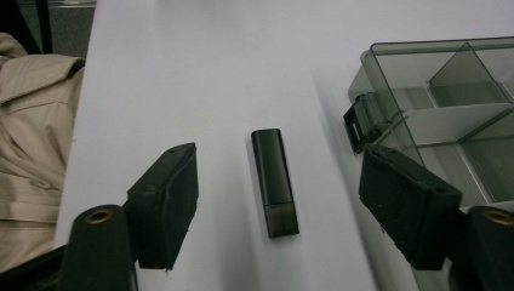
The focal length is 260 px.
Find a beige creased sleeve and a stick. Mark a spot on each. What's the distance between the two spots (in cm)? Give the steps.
Beige creased sleeve: at (30, 158), depth ≈ 21.9 cm
Stick: at (274, 181), depth ≈ 14.4 cm
Difference in the image plane ≈ 19.9 cm
Depth difference = 21.9 - 14.4 = 7.5 cm
Total distance = sqrt(difference in the image plane^2 + depth difference^2) = sqrt(19.9^2 + 7.5^2) = 21.3 cm
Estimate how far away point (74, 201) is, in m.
0.140
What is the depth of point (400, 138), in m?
0.129
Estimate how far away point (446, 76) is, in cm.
17.4
